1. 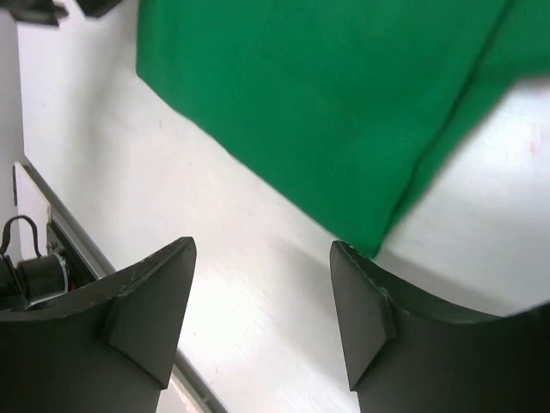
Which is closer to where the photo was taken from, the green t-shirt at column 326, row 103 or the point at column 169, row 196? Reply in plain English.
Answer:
Depth-wise, of the green t-shirt at column 326, row 103 and the point at column 169, row 196, the nearer is the green t-shirt at column 326, row 103.
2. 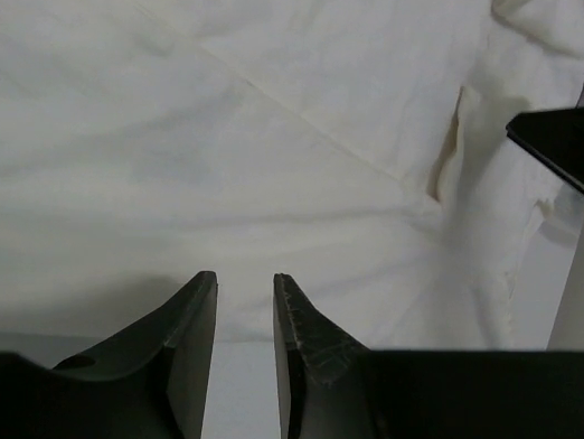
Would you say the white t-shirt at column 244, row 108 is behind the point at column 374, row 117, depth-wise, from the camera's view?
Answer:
No.
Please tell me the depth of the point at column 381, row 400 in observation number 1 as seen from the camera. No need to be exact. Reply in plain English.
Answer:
Along the camera's viewing axis, the point at column 381, row 400 in observation number 1 is 8 cm out.
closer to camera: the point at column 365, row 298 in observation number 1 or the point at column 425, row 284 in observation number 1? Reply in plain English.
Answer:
Between the point at column 365, row 298 in observation number 1 and the point at column 425, row 284 in observation number 1, the one closer to the camera is the point at column 365, row 298 in observation number 1.
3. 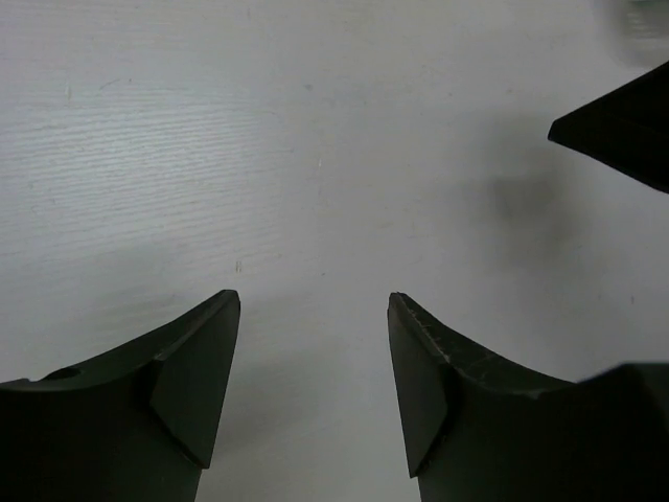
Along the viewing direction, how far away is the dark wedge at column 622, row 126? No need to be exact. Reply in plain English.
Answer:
The estimated depth of the dark wedge at column 622, row 126 from the camera is 23 cm.
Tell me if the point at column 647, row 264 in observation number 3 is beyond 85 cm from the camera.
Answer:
No.
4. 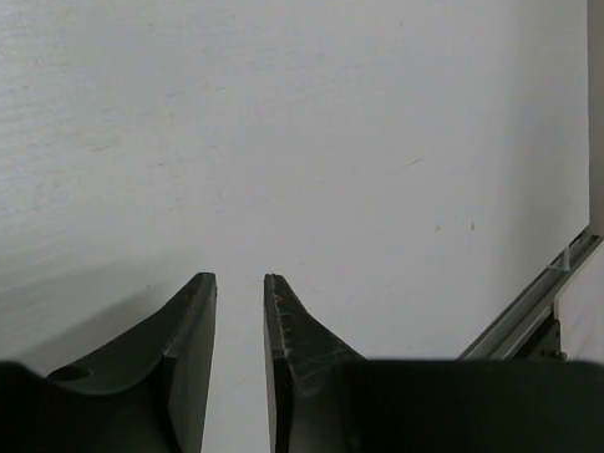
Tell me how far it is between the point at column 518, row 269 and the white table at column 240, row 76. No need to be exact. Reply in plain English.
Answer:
Going straight from the point at column 518, row 269 to the white table at column 240, row 76 covers 34 cm.
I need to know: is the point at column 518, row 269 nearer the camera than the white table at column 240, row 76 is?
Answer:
No.
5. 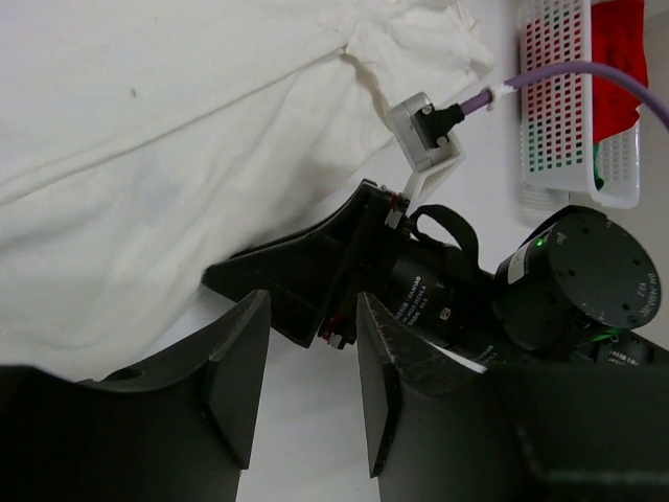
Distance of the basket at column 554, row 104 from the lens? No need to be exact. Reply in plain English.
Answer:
The camera is separated from the basket at column 554, row 104 by 55 cm.
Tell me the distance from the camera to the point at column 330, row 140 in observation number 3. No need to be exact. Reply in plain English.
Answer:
Measured from the camera, the point at column 330, row 140 in observation number 3 is 26 cm away.
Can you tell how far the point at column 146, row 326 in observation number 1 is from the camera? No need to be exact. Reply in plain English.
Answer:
The point at column 146, row 326 in observation number 1 has a depth from the camera of 10 cm.
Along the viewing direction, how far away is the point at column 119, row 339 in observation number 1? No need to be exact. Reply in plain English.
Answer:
The camera is separated from the point at column 119, row 339 in observation number 1 by 8 cm.
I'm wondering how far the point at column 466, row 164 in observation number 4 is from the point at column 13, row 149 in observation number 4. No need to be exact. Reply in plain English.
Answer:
The 3D distance between the point at column 13, row 149 in observation number 4 and the point at column 466, row 164 in observation number 4 comes to 29 cm.
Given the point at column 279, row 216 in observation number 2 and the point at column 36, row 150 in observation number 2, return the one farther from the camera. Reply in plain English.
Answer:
In terms of distance to the camera, between the point at column 279, row 216 in observation number 2 and the point at column 36, row 150 in observation number 2 the larger belongs to the point at column 279, row 216 in observation number 2.
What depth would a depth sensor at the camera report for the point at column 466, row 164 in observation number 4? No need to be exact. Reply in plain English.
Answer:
From the lens, the point at column 466, row 164 in observation number 4 is about 35 cm away.
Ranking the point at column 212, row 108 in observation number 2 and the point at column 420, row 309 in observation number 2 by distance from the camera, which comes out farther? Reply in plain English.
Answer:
Of the point at column 212, row 108 in observation number 2 and the point at column 420, row 309 in observation number 2, the one sitting further away is the point at column 420, row 309 in observation number 2.
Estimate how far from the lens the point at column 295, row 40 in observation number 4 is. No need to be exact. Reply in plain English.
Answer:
The distance from the camera to the point at column 295, row 40 in observation number 4 is 22 cm.
